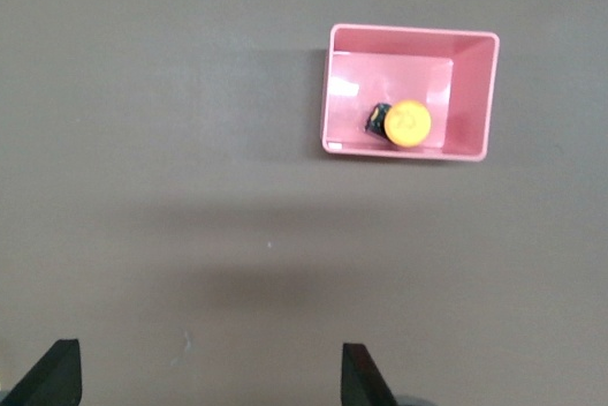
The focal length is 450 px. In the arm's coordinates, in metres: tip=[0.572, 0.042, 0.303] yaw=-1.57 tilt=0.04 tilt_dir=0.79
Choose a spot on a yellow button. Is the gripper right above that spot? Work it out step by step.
Yellow button: pixel (409, 118)
Spot straight below the gripper: (240, 223)
Error right in the image ~ 0.145 m
Error up in the image ~ 0.102 m
Image right, in the arm's axes = (cos(yaw), sin(yaw)) = (cos(-1.57), sin(-1.57)) = (0.001, -1.000)
Image up, in the arm's axes = (-sin(yaw), cos(yaw)) = (1.000, 0.001)
Move = error right * image right + error up * image up = 0.145 * (0.001, -1.000) + 0.102 * (1.000, 0.001) = (0.102, -0.145) m
Target = tip + move = (0.572, 0.042) + (0.102, -0.145) = (0.674, -0.103) m
Length of the move = sqrt(0.102**2 + (-0.145)**2) = 0.177 m
Lined up (within 0.02 m)? 0.177 >= 0.02, so no
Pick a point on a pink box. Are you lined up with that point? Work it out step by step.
Pink box: pixel (438, 68)
Spot straight below the gripper: (240, 223)
Error right in the image ~ 0.201 m
Error up in the image ~ 0.157 m
Image right, in the arm's axes = (cos(yaw), sin(yaw)) = (cos(-1.57), sin(-1.57)) = (0.001, -1.000)
Image up, in the arm's axes = (-sin(yaw), cos(yaw)) = (1.000, 0.001)
Move = error right * image right + error up * image up = 0.201 * (0.001, -1.000) + 0.157 * (1.000, 0.001) = (0.157, -0.201) m
Target = tip + move = (0.572, 0.042) + (0.157, -0.201) = (0.729, -0.159) m
Length of the move = sqrt(0.157**2 + (-0.201)**2) = 0.255 m
Lined up (within 0.02 m)? 0.255 >= 0.02, so no
